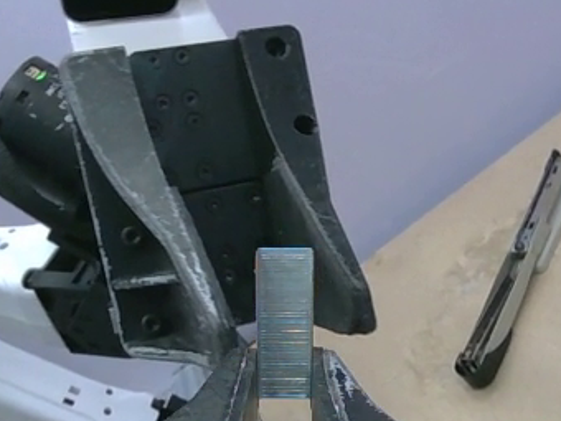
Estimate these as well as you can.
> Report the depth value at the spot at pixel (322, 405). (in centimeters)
It's about 10.4 cm away.
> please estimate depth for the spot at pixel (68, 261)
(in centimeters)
Roughly 35.1 cm from the viewpoint.
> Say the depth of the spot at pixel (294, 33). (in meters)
Estimated at 0.231 m.
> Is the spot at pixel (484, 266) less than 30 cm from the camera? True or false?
False
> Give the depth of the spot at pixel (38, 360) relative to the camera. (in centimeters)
The depth is 48.4 cm.
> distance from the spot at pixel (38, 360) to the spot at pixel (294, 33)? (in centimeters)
It's about 36.0 cm.
